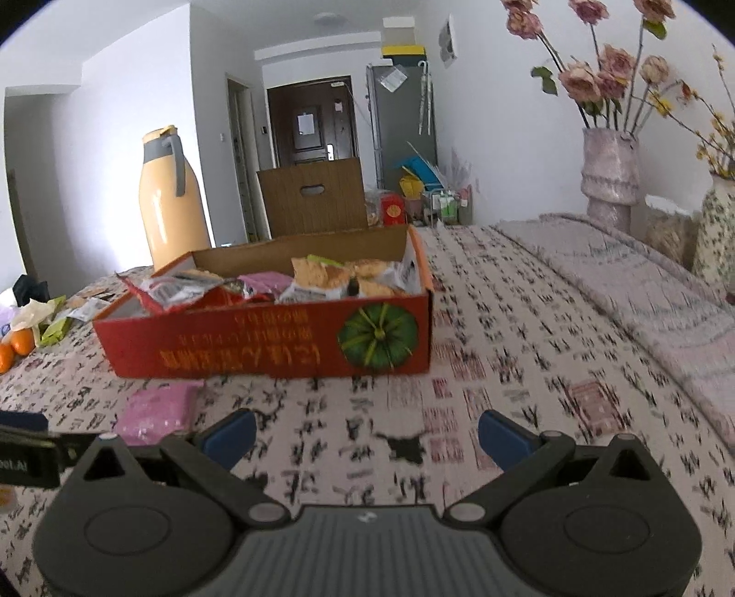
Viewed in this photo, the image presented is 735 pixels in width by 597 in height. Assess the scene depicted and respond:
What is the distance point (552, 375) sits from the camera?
0.245 meters

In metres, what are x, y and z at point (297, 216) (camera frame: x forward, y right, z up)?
(1.200, -0.266, 0.424)

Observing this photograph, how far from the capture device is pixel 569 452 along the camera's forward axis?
0.072 meters

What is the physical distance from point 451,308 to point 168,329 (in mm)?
281

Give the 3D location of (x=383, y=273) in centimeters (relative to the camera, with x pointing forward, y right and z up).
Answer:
(32.3, 1.4, 5.6)

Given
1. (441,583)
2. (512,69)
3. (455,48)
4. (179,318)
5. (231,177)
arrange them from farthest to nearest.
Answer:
(231,177) > (455,48) > (512,69) > (179,318) > (441,583)

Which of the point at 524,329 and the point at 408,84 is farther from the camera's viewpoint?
the point at 408,84

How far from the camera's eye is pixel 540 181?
1.043 meters

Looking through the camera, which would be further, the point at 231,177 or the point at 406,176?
the point at 231,177

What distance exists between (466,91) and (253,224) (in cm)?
273.3

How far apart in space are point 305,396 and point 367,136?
15.922 feet

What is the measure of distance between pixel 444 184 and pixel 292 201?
1606 millimetres

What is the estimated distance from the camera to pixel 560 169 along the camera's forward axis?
881 millimetres

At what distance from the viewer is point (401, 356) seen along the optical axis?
0.843 feet

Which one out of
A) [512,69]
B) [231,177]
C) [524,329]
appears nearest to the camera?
[524,329]

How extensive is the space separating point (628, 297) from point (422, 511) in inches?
16.86

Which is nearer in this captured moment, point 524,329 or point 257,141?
point 524,329

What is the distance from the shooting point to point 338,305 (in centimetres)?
23.7

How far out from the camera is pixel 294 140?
4.242 meters

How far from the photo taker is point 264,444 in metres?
0.214

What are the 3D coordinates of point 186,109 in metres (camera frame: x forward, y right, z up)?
(2.089, -1.517, 1.838)

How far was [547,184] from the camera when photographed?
0.993 metres

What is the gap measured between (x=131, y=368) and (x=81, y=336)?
0.832ft
